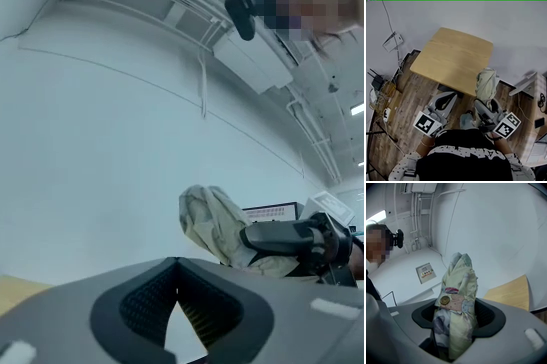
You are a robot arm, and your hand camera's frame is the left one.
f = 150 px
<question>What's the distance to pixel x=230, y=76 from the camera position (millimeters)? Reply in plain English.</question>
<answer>Measured from the camera, pixel x=230, y=76 is 1862 mm away.</answer>
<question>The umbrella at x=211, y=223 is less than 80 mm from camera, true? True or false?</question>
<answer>False</answer>
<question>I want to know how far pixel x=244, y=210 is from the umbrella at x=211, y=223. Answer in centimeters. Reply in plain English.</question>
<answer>The umbrella at x=211, y=223 lies at a distance from pixel x=244, y=210 of about 90.4 cm.</answer>
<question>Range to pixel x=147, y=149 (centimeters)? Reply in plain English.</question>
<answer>Pixel x=147, y=149 lies at roughly 90.3 cm from the camera.</answer>
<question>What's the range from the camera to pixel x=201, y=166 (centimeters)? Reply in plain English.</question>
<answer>The distance between the lens and pixel x=201, y=166 is 109.8 cm.</answer>
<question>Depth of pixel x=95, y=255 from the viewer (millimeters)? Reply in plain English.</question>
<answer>Pixel x=95, y=255 is at a depth of 612 mm.</answer>
